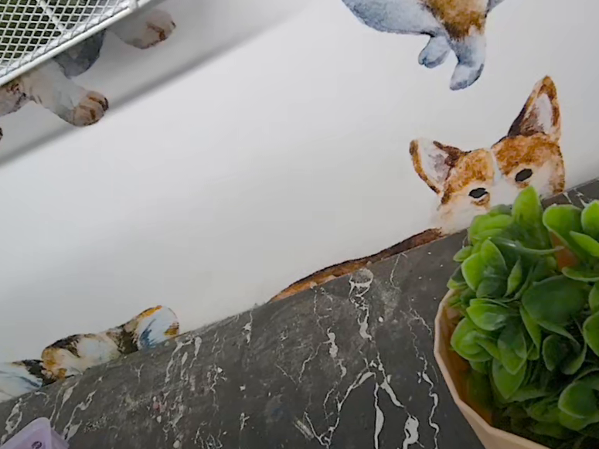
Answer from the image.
The camera's distance to point (396, 45) is greater than its distance to the potted plant located at (583, 338) by 21.9 cm.
Comparing how far point (161, 62) and point (322, 217) are from the camera, the nearer is point (161, 62).
Looking through the camera, point (321, 46) is about 45.5 cm away.
The distance from the camera to point (422, 188) is 53.6 cm.
From point (396, 45) to the potted plant located at (583, 338) it is 29.8 cm.
Point (105, 171) has a depth from the camera of 53.2 cm.
The estimated depth of point (339, 132) from the camera is 50.3 cm.
